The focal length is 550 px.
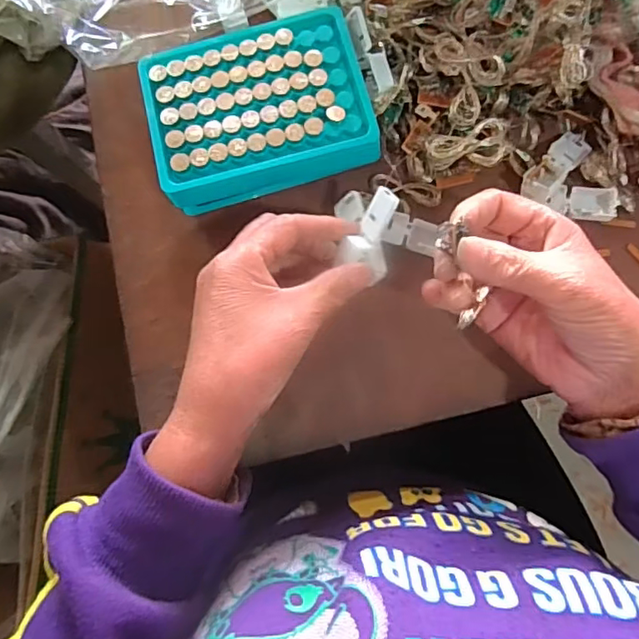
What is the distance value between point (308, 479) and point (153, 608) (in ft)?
0.979

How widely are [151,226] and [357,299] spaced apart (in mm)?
141

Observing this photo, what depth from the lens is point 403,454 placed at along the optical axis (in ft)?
1.874

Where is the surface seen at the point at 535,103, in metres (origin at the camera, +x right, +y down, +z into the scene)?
(0.138, -0.140, 0.343)

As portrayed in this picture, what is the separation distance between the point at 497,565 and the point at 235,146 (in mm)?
253

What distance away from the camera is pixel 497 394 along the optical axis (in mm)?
338

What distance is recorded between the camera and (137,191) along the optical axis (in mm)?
358

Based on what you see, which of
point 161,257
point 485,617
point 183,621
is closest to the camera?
point 485,617

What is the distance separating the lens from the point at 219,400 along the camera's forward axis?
0.255 m

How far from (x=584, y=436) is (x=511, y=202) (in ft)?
0.404

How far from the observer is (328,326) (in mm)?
337

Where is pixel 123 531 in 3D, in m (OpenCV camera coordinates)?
(-0.088, 0.093, 0.258)

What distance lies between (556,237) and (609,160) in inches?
4.36

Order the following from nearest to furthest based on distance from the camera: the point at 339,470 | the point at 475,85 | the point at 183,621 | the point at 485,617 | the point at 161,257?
the point at 485,617 < the point at 183,621 < the point at 475,85 < the point at 161,257 < the point at 339,470

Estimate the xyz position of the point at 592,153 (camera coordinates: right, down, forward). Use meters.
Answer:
(0.173, -0.107, 0.344)

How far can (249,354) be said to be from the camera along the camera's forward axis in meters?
0.257

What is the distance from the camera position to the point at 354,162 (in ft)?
1.122

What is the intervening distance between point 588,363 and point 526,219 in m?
0.074

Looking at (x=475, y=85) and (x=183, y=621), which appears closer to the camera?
(x=183, y=621)

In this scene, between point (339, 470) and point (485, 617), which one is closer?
point (485, 617)

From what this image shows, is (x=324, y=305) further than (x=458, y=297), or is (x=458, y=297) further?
(x=324, y=305)

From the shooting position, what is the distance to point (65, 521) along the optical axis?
27.0cm

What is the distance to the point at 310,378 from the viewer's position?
0.335 metres
